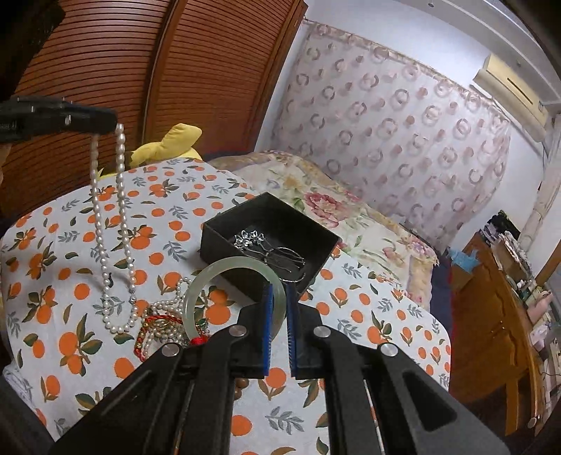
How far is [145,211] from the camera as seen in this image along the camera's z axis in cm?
28.2

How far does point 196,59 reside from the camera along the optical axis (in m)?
0.626

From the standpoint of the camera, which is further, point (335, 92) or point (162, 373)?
point (335, 92)

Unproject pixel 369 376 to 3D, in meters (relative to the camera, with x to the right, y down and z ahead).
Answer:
(0.033, 0.052, 0.062)

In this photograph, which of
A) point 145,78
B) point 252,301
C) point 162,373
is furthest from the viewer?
point 145,78

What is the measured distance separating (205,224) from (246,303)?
0.098 m

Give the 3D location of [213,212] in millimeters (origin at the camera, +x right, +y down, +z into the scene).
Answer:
(-105, -38, 332)

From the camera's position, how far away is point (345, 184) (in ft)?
6.681

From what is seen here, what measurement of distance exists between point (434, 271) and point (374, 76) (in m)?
1.709

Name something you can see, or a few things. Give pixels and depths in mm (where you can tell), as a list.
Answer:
- black box [224, 241]: 215 mm
- pearl necklace [122, 217]
- pale green jade bangle [210, 276]

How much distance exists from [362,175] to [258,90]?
1283 millimetres

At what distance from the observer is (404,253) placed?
1037 millimetres

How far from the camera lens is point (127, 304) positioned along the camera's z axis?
17.5 centimetres

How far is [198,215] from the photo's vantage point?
317 mm

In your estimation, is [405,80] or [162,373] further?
[405,80]

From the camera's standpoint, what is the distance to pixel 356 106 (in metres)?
1.643

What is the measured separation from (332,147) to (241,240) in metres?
1.952

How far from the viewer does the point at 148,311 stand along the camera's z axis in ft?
0.587
